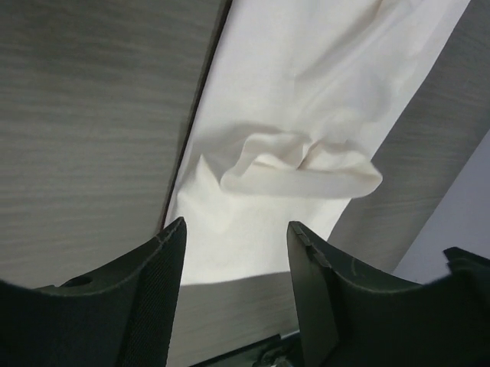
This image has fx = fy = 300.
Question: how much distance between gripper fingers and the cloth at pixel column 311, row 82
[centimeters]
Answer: The gap is 19.0 cm.

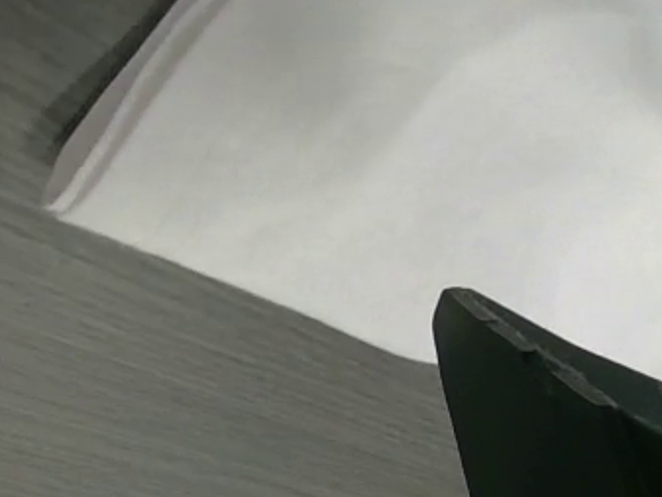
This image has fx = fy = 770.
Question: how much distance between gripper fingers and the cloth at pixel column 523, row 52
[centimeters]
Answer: The gap is 9.5 cm.

